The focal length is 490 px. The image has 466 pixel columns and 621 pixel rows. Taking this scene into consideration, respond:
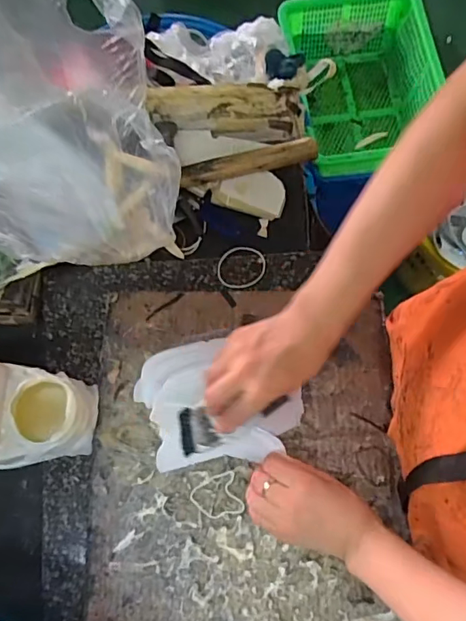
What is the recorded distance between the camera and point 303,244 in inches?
24.87

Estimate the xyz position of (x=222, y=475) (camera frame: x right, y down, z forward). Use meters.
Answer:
(-0.011, 0.177, 0.500)

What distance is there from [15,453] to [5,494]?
71 mm

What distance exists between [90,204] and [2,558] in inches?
15.48

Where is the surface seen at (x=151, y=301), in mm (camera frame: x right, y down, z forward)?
(-95, -6, 576)

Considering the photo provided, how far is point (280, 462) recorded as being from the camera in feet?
1.462

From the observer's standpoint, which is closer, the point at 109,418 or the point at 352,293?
the point at 352,293

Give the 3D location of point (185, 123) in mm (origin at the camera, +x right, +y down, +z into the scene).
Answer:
(-59, -229, 648)

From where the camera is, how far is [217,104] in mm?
626

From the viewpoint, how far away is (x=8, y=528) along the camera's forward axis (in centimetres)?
50.0

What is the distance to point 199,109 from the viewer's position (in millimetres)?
631

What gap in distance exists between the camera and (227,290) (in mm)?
589

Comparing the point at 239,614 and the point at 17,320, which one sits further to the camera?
the point at 17,320

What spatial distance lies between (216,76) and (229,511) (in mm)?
702

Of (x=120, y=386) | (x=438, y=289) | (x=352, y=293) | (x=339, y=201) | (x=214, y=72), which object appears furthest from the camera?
(x=339, y=201)

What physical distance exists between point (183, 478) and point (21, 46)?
45.5 centimetres

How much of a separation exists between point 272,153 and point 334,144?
55.6 cm

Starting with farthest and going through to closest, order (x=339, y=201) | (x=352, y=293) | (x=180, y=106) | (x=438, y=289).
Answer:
(x=339, y=201) → (x=180, y=106) → (x=438, y=289) → (x=352, y=293)

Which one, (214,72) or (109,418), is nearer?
(109,418)

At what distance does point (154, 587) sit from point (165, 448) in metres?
0.139

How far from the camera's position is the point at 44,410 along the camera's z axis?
0.501m

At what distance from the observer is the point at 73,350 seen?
0.559 meters

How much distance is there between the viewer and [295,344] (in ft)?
1.387
